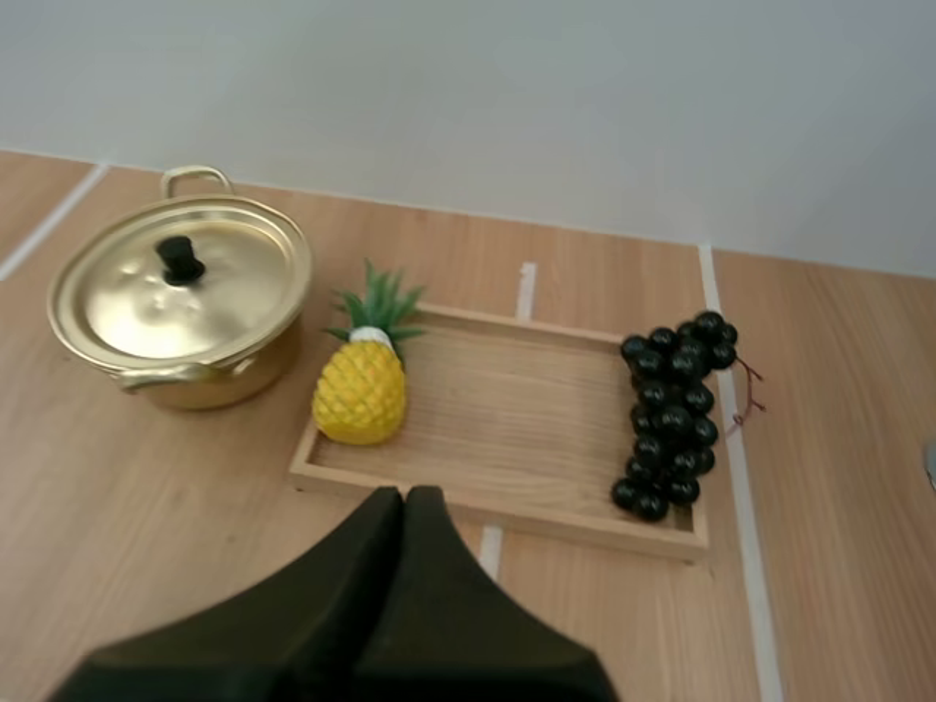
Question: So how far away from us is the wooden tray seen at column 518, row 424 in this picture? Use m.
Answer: It's about 0.433 m away.

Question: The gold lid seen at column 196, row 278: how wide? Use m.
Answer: I'd put it at 0.163 m.

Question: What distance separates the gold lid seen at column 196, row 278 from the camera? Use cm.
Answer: Its depth is about 38.9 cm.

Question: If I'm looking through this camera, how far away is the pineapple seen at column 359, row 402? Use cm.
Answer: Somewhere near 36.7 cm.

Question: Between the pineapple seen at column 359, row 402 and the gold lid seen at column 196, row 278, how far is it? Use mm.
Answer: My estimate is 146 mm.

